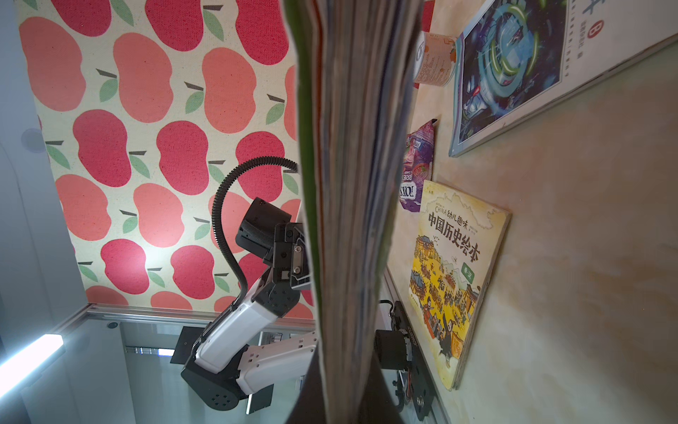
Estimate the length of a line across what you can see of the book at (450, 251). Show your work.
Actual size ~ 25.8 cm
Opposite edges: (422, 350), (468, 194)
Size in the image = sqrt((468 - 422)**2 + (350 - 194)**2) = 163 px
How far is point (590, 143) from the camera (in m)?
0.178
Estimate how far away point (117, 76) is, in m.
0.574
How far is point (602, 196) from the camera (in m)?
0.167
